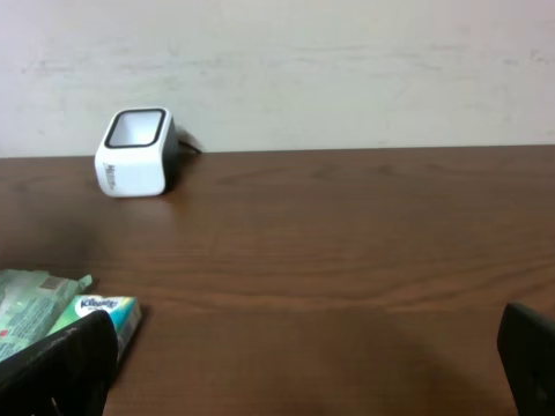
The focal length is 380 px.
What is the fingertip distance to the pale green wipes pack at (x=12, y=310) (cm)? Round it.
~30 cm.
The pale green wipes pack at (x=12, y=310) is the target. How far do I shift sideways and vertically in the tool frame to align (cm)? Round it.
22 cm to the left, 12 cm down.
